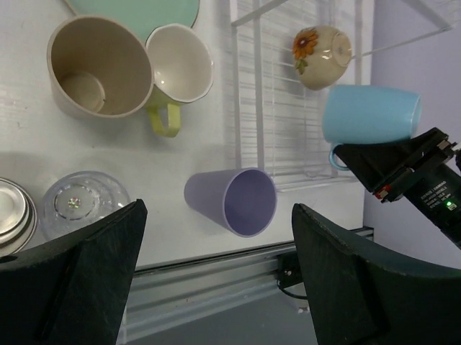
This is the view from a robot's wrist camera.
Suppose a light puff of air blows the tan cup located at column 99, row 70 slightly toward the camera's right. Do the tan cup located at column 99, row 70 and the cream mug located at column 181, row 61 end up closer together or further apart?
closer together

In standard image pixel coordinates, would the check x(the tan cup located at column 99, row 70) > x(the cream mug located at column 181, row 61) pass?
no

Swinging the camera left or right: which one points it more at the mint-green plate located at column 142, row 16?
left

To move the mint-green plate located at column 142, row 16 toward the middle of the image, do I slide it left or right?
right

